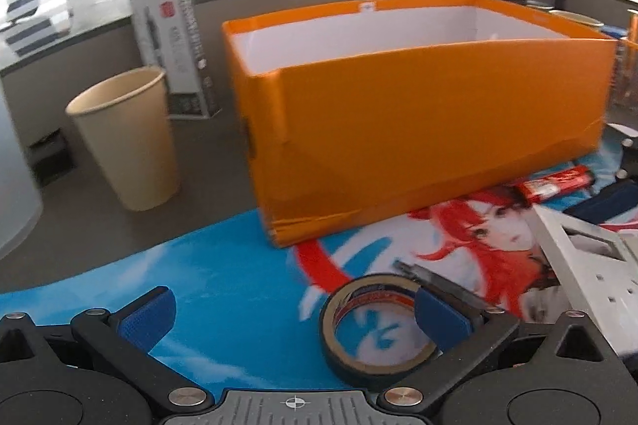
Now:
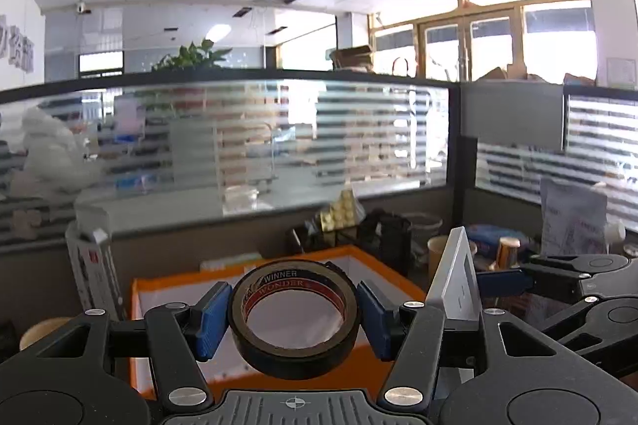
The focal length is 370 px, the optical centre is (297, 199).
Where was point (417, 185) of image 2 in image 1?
out of view
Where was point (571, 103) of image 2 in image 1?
out of view
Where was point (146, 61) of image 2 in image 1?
out of view
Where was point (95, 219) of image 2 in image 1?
out of view
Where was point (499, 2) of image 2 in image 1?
out of view
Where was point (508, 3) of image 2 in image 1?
out of view
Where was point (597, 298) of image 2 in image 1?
out of view
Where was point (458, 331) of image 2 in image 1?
on the gripper
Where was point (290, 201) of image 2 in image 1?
out of view
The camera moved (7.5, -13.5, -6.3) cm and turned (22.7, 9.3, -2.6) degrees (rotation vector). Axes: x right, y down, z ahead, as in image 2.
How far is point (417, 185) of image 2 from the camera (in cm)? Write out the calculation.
Match in image 1: out of view, so can't triangulate
Estimated depth ≈ 70.7 cm
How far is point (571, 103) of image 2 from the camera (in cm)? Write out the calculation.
Match in image 1: out of view, so can't triangulate
Estimated depth ≈ 48.6 cm
